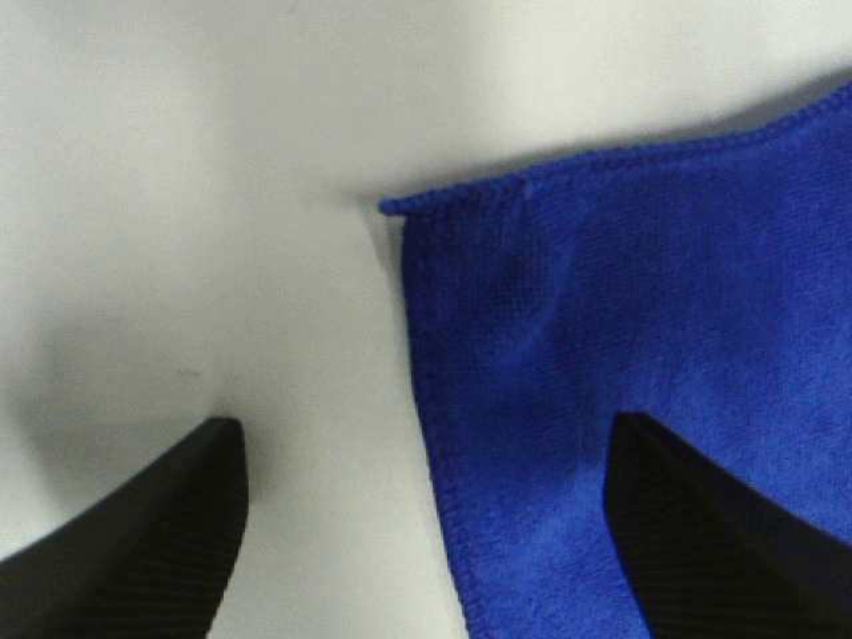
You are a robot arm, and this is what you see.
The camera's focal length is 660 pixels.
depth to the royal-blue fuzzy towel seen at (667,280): 13.2cm
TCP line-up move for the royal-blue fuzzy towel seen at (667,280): right 4.9cm, then up 2.8cm
